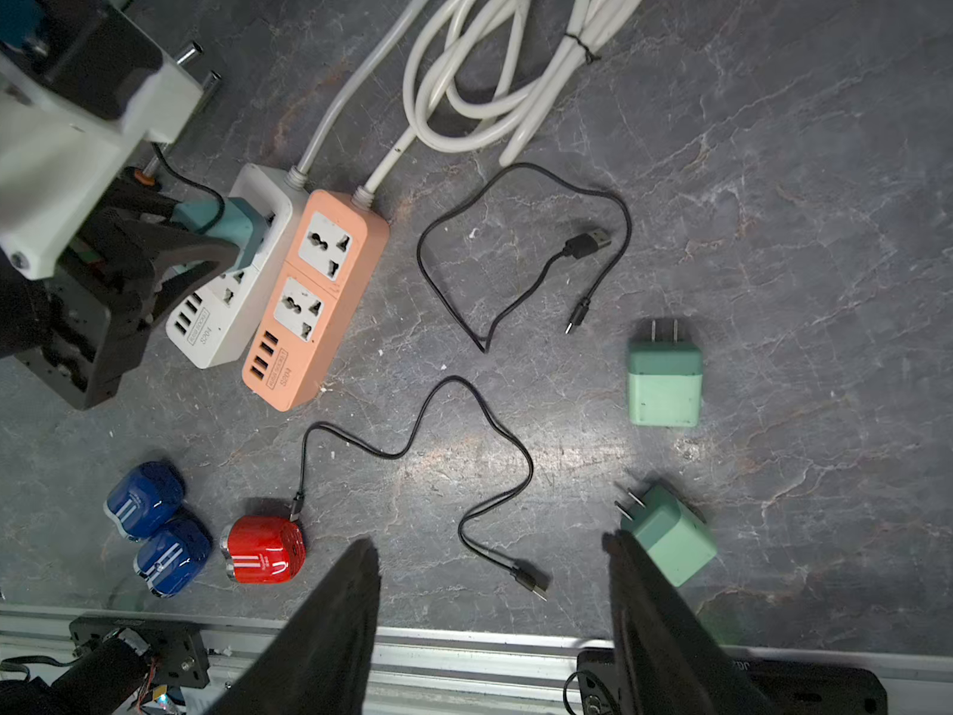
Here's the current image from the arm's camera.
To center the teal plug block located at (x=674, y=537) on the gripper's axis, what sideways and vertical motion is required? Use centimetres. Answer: In the gripper frame, pointing the fingers straight at the teal plug block located at (x=674, y=537) calls for a shift of 11.9 cm to the right and 13.1 cm down.
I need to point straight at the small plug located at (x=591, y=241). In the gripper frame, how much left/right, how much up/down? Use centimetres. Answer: To center the small plug located at (x=591, y=241) on the tool axis, the gripper moves 6.1 cm to the right and 3.2 cm up.
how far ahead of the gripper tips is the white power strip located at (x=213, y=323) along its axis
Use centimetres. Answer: I'd say 22.4 cm.
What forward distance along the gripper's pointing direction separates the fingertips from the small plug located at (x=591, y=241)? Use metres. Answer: I'd say 0.183 m.
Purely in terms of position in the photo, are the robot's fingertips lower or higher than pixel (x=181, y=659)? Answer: In the photo, the robot's fingertips appear higher than pixel (x=181, y=659).
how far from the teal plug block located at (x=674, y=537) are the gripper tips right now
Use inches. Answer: 8.4 in.
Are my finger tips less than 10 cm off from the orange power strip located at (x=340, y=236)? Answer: No
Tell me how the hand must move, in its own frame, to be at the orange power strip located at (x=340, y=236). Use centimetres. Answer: The gripper should go 10.3 cm to the left, 2.8 cm up and 21.2 cm forward.
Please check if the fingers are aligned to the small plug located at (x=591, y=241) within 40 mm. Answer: No
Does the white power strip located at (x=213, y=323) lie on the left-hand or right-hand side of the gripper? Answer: Should be left.
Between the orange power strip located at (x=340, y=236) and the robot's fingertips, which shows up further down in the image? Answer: In the image, the robot's fingertips appear further down.
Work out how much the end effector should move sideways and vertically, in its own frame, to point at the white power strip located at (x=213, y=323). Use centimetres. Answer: In the gripper's own frame, pointing the fingers straight at the white power strip located at (x=213, y=323) calls for a shift of 21.8 cm to the left and 3.8 cm down.
